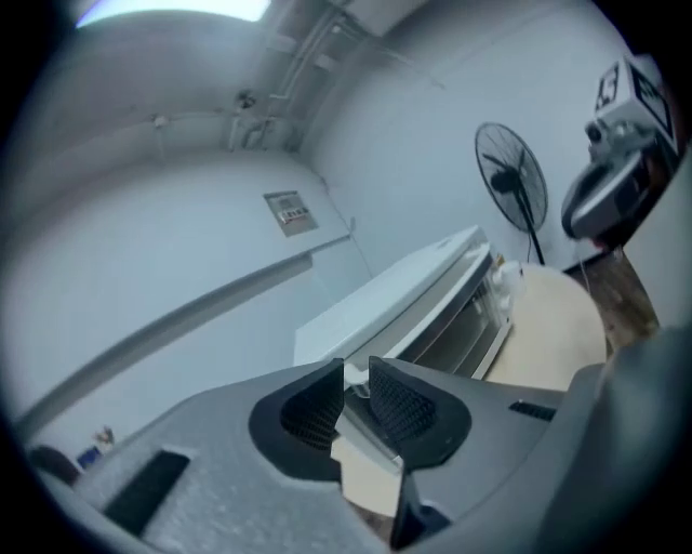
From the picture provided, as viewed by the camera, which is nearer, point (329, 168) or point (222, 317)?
point (222, 317)

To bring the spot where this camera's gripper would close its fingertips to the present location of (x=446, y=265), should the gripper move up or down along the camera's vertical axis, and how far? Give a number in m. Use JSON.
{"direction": "up", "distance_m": 0.070}

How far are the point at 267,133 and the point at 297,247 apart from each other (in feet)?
5.06

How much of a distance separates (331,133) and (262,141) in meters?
0.87

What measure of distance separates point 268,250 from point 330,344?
139.1 cm

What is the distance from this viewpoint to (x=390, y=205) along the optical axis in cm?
162.4

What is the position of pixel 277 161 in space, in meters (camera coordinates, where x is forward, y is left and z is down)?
(1.708, 0.917, -1.445)

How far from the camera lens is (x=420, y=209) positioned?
146.3cm

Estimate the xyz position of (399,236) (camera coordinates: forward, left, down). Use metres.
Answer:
(1.690, -0.527, -0.432)

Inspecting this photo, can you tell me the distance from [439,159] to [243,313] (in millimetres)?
2108

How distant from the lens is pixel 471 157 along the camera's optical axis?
993 millimetres

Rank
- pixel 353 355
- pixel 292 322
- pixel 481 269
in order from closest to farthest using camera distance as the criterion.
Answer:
1. pixel 353 355
2. pixel 481 269
3. pixel 292 322

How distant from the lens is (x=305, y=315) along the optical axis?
1476 mm

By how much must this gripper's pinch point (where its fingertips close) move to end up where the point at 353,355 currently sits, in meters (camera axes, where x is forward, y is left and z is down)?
(0.059, 0.005, 0.033)

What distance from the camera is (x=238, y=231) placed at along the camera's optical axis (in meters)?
1.22

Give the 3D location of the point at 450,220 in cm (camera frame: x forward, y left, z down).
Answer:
(132.9, -92.1, -52.1)

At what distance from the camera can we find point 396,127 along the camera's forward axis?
1.23 m

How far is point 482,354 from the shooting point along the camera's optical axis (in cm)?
27.1

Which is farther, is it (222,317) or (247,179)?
(247,179)

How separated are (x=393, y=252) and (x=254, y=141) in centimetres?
216.2

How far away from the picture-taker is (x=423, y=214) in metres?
1.46

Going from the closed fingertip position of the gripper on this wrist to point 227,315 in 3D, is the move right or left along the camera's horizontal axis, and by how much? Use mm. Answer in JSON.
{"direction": "left", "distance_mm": 942}

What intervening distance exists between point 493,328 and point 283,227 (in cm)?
167.5

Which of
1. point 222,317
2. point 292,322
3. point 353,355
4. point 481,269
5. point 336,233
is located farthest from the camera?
point 336,233

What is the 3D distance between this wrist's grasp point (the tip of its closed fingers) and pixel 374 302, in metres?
0.14

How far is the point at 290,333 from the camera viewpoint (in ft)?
4.36
